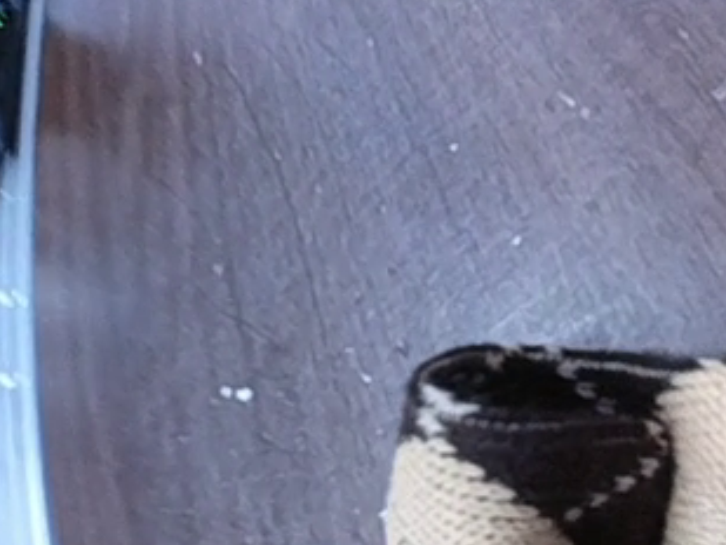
**Figure out whether point [478, 311] or point [506, 388] is nearer the camera.**
Point [506, 388]

**I want to know how far point [276, 99] is from the camera.**
17.4 cm

**For my depth test, please say which of point [90, 327] and point [297, 355] is the farther object.**
Point [90, 327]

**Point [381, 43] is how far from the camera?**
14.9 cm

**Is point [539, 135] in excess of 8.1 cm from the lens? (yes/no)**
Yes

**What's the spatial distance between point [381, 43] and point [506, 388]?**
8.5 cm

